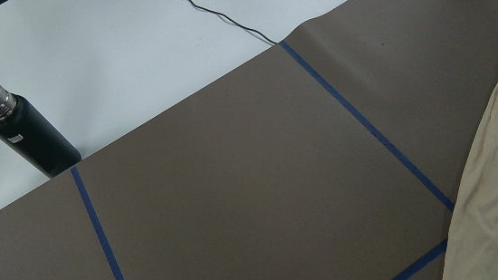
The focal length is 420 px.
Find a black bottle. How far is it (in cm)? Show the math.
Position in the image: (11, 117)
Opposite edges: (8, 144), (39, 113)
Size in the image = √((39 - 8)² + (144 - 113)²) = 44 px
Actual size ≈ 6.5 cm
Distance from the camera = focal length · actual size / size in the image = 420 · 6.5 / 44 = 62.0 cm
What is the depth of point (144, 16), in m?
0.983
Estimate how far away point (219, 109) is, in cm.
67.0
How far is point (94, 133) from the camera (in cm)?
82.3
